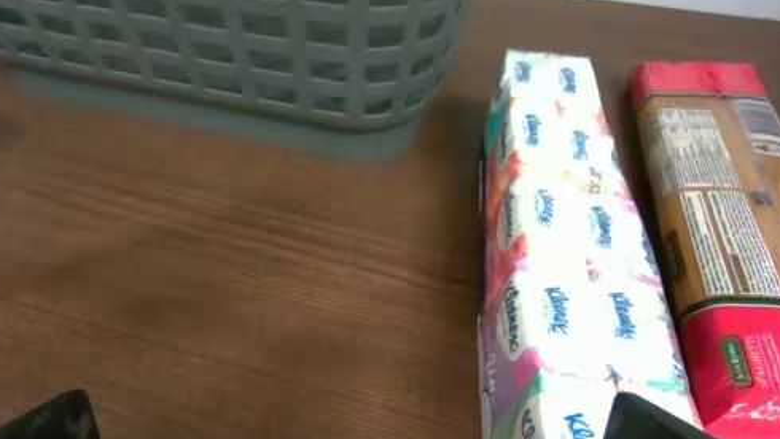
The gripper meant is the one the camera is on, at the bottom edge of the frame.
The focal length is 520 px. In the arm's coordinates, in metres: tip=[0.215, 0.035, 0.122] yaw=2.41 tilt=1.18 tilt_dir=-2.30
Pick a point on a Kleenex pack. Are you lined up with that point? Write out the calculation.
Kleenex pack: pixel (564, 280)
Where the gripper would land if it went straight down: below the image
Offset right in the image ≈ 0.084 m
Offset up in the image ≈ 0.086 m
Image right, in the arm's axes = (cos(yaw), sin(yaw)) = (cos(2.41), sin(2.41)) = (-0.744, 0.668)
Image up, in the arm's axes = (-sin(yaw), cos(yaw)) = (-0.668, -0.744)
Move = offset right × image right + offset up × image up = 0.084 × (-0.744, 0.668) + 0.086 × (-0.668, -0.744) = (-0.120, -0.008) m
Goal = tip + move = (0.215, 0.035) + (-0.120, -0.008) = (0.095, 0.027) m
Distance to move = √((-0.120)² + (-0.008)²) = 0.120 m
Lined up (within 0.02 m)? 0.120 ≥ 0.02, so no
